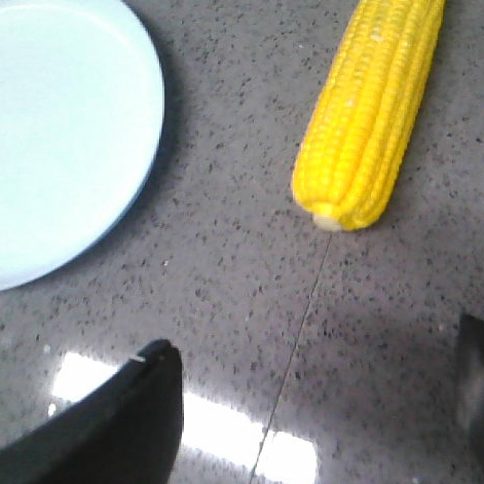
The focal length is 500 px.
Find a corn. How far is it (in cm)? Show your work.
Location: (355, 141)
Edge pixels: (320, 93), (413, 124)
Size in the image = sqrt((413 - 320)**2 + (124 - 93)**2) = 98 px
True size ~ 4.8 cm
Distance = focal length * true size / size in the image = 500 * 4.8 / 98 = 24.5 cm
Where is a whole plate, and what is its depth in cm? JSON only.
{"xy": [76, 98], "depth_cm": 29.0}
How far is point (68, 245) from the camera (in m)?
0.263
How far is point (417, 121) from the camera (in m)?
0.283
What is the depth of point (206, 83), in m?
0.293
